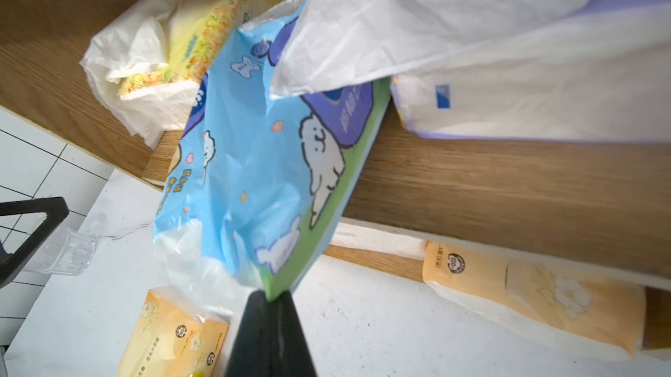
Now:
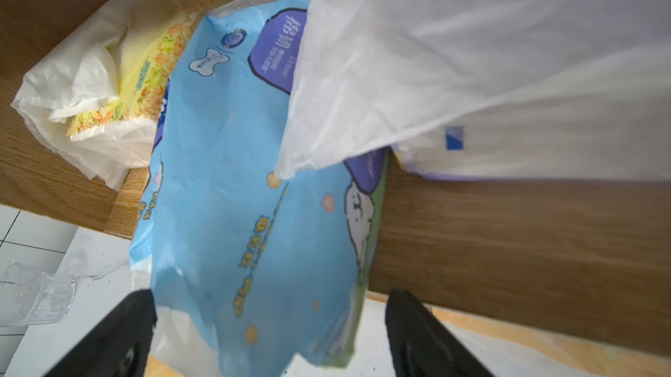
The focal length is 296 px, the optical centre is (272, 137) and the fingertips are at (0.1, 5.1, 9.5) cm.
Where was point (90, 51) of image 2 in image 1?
[145, 23]
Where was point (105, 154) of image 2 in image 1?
[147, 116]
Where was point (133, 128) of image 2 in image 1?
[179, 90]
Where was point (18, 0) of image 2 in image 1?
out of view
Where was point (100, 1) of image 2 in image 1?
out of view
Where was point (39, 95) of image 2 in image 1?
[103, 55]
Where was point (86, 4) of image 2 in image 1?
out of view
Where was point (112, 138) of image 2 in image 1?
[158, 99]
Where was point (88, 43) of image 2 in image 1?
[144, 16]
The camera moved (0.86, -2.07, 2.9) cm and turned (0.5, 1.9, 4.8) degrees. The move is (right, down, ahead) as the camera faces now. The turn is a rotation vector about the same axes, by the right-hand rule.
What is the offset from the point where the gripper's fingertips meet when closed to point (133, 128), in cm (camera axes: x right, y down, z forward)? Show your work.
Match in image 1: (179, 90)
Lens distortion: small, but non-square pixels can throw off triangulation
Depth by eye ≈ 15.2 cm
Right of the camera = (x − centre x) × depth ÷ focal length = (133 − 272) × 15.2 ÷ 296 = -7.1 cm
Down from the camera = (y − centre y) × depth ÷ focal length = (128 − 137) × 15.2 ÷ 296 = -0.5 cm
From the fingertips = (right, down, depth) − fingertips = (-7.1, -0.5, 15.2) − (0.1, 5.1, 9.5) = (-7.2, -5.6, 5.7) cm
Between the fingers? no
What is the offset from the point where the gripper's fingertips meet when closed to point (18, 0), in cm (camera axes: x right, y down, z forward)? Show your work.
Match in image 1: out of view, so can't triangulate
Depth by eye ≈ 18.2 cm
Right of the camera ≈ -15.6 cm
Down from the camera ≈ -7.9 cm
From the fingertips = (right, down, depth) − fingertips = (-15.6, -7.9, 18.2) − (0.1, 5.1, 9.5) = (-15.7, -13.0, 8.7) cm
Between the fingers? no
